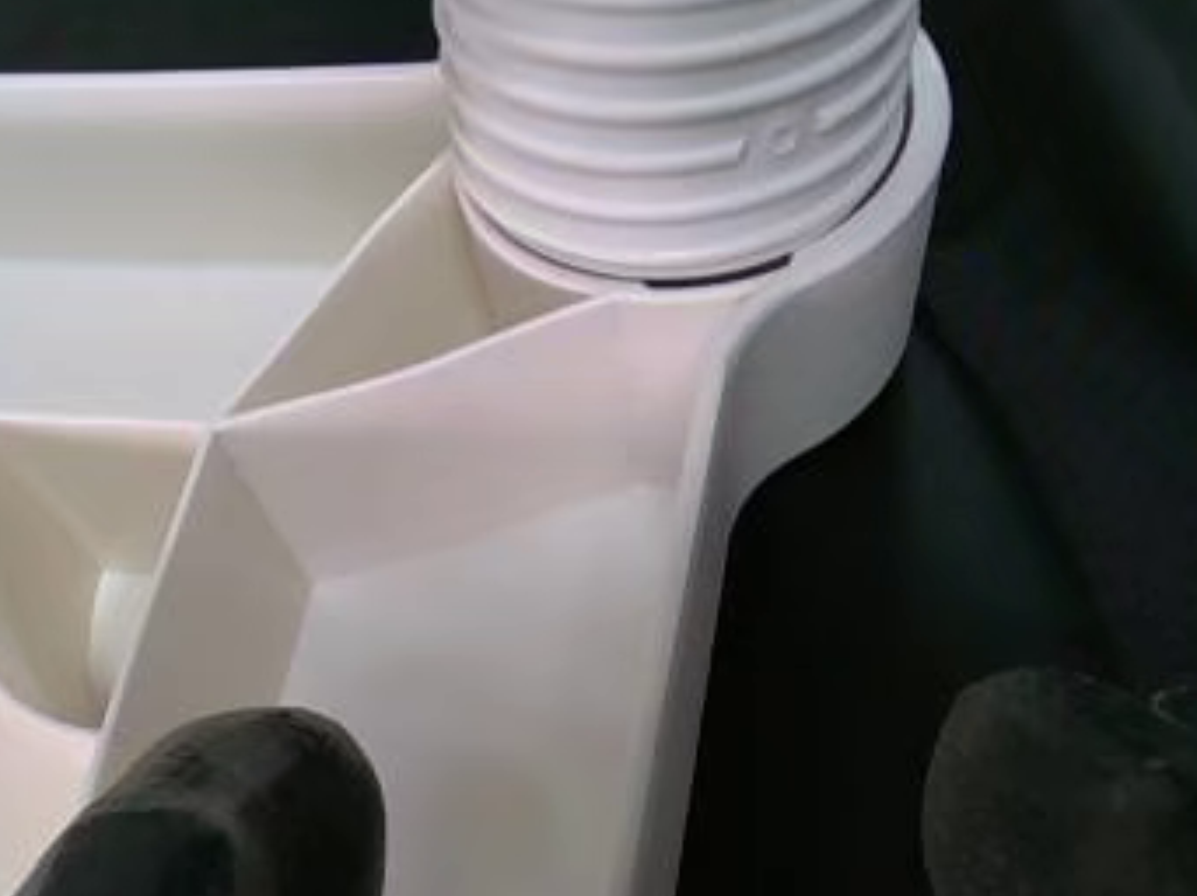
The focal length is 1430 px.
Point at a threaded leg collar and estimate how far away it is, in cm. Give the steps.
Pixel: (684, 78)
Opposite edges: (442, 45), (915, 45)
Size in the image = 915 - 442 = 473 px
Actual size: about 5.0 cm
Distance from the camera = focal length * actual size / size in the image = 1430 * 5.0 / 473 = 15.1 cm
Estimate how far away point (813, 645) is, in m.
0.176
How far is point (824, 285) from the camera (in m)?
0.157
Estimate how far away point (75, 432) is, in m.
0.167
